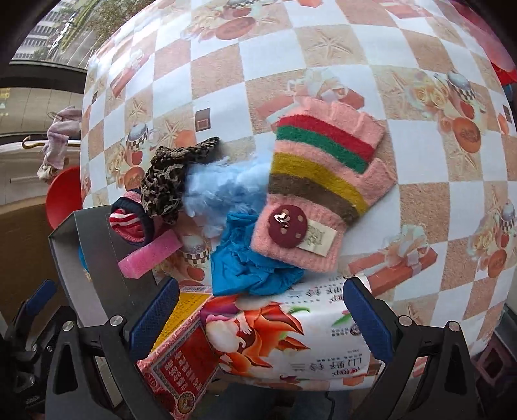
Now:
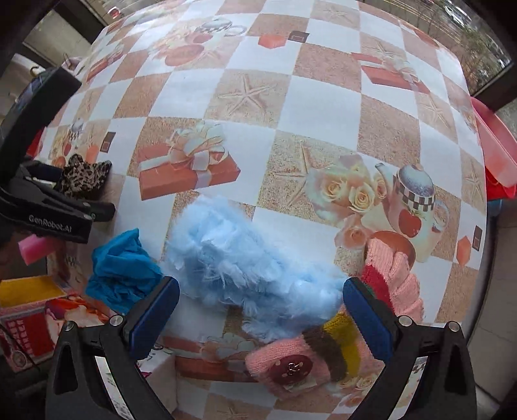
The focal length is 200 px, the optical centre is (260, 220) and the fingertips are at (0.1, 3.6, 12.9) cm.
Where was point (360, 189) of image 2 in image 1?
[434, 93]
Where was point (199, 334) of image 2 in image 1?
[383, 240]
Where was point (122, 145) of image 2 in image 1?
[229, 113]
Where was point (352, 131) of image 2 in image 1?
[410, 56]
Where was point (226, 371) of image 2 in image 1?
[406, 267]
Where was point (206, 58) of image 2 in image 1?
[265, 25]
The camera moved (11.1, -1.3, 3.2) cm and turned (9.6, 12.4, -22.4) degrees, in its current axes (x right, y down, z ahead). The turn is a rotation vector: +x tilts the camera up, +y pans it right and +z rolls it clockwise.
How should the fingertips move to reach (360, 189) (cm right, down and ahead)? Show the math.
Match in image 1: (434, 93)
Lens distortion: too large to triangulate
Estimated depth ≈ 13.8 cm
Right of the camera ≈ 7.7 cm
Down from the camera ≈ -2.4 cm
From the fingertips = (right, down, depth) - fingertips = (7.7, -2.4, 13.8) - (0.1, 3.6, 12.9) = (7.6, -6.0, 0.9) cm
Between the fingers? no
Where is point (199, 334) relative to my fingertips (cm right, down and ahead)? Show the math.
Match in image 1: (383, 240)
Lens distortion: too large to triangulate
Estimated depth ≈ 14.4 cm
Right of the camera ≈ -5.2 cm
Down from the camera ≈ 9.7 cm
From the fingertips = (right, down, depth) - fingertips = (-5.2, 9.7, 14.4) - (0.1, 3.6, 12.9) = (-5.3, 6.1, 1.5) cm
Between the fingers? no
